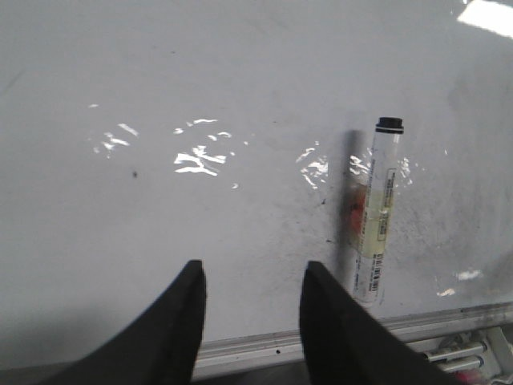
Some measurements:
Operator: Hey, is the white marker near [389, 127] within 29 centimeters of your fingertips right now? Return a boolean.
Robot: true
